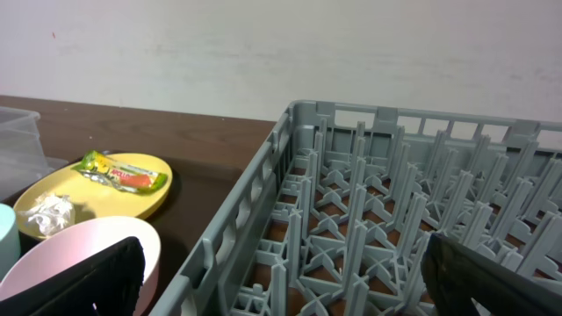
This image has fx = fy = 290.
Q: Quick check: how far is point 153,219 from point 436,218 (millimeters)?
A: I'd say 351 millimeters.
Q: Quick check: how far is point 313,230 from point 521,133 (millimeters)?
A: I'd say 334 millimeters.
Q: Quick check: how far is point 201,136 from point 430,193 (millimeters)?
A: I'd say 414 millimeters.
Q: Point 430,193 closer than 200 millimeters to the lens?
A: no
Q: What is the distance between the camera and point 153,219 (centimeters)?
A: Somewhere near 35.6 centimeters.
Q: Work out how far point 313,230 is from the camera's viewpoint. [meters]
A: Close to 0.325 meters.
